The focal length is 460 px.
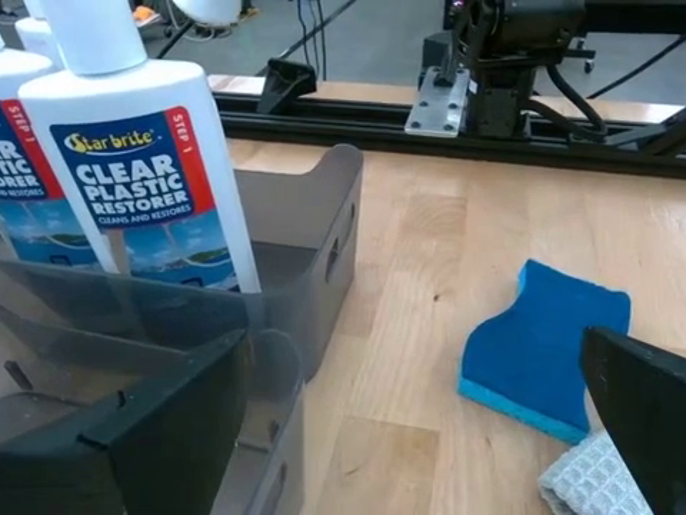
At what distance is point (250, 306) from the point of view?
0.19 meters

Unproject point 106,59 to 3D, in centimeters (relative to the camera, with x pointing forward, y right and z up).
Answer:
(16.6, -8.2, 6.9)

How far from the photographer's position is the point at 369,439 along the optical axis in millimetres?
223

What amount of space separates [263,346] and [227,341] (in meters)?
0.09

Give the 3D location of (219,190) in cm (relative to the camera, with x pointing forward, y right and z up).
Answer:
(20.6, -5.4, 2.9)

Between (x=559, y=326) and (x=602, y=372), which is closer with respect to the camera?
(x=602, y=372)

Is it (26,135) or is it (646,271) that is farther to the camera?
(646,271)

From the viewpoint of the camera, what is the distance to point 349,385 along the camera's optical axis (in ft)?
0.81

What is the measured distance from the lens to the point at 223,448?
9.1cm

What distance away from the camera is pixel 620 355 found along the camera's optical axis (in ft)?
0.29

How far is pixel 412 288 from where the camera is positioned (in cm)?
30.3

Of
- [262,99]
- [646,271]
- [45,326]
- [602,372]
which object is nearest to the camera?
[602,372]

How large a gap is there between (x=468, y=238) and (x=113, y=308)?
236 millimetres

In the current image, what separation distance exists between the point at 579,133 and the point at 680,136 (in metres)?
0.08

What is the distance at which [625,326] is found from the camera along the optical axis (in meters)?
0.25

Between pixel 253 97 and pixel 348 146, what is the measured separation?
28.8 cm

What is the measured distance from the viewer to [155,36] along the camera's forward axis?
3.61 metres
